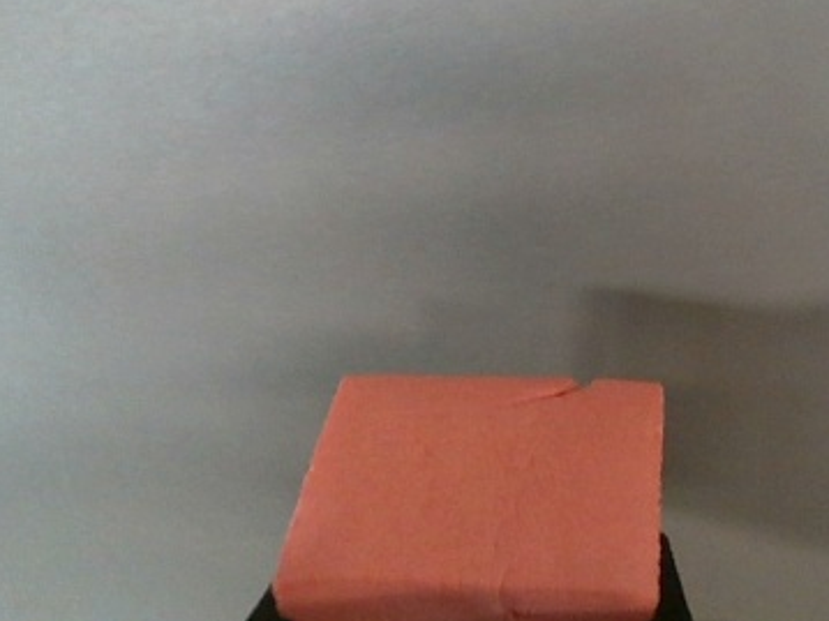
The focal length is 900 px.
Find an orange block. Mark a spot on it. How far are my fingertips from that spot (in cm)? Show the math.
Where the fingertips would meet: pixel (482, 578), depth ~ 16.4 cm
Orange block: pixel (467, 585), depth ~ 13.7 cm
Forward = object depth - fingertip depth = 13.7 - 16.4 = -2.7 cm
Right of the fingertips ~ -0.1 cm
Down from the fingertips ~ -0.9 cm
Straight-line distance = sqrt(forward**2 + right**2 + down**2) = sqrt((-2.7)**2 + (-0.1)**2 + (-0.9)**2) = 2.8 cm
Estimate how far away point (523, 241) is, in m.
0.227
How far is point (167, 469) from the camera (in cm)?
31.1
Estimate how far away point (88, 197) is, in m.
0.281
